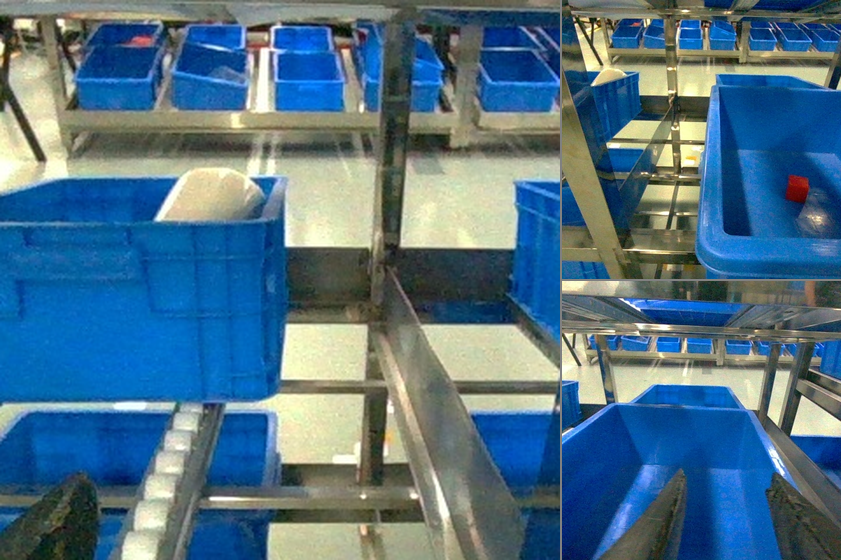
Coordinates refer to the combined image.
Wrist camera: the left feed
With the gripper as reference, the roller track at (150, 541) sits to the left.
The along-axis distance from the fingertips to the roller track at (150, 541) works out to 24.3 cm.
